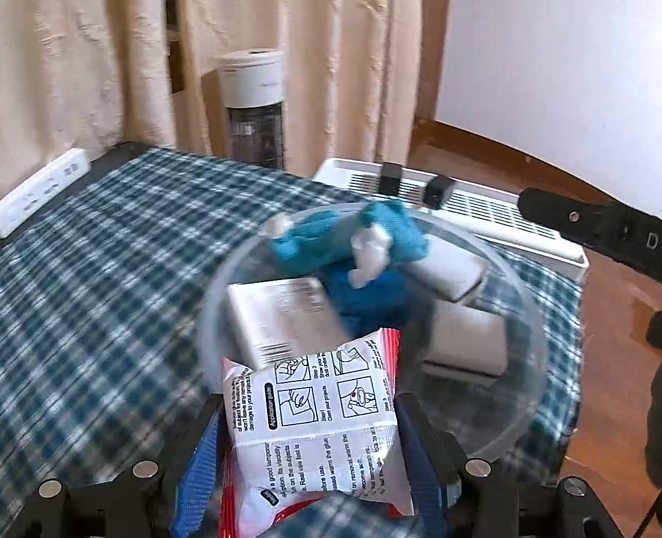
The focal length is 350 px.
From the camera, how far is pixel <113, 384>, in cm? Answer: About 19.6 centimeters from the camera.
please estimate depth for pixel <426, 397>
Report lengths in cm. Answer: It's roughly 20.3 centimeters from the lens.
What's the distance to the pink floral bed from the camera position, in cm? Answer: I can't spot any pink floral bed.
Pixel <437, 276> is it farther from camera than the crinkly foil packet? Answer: yes
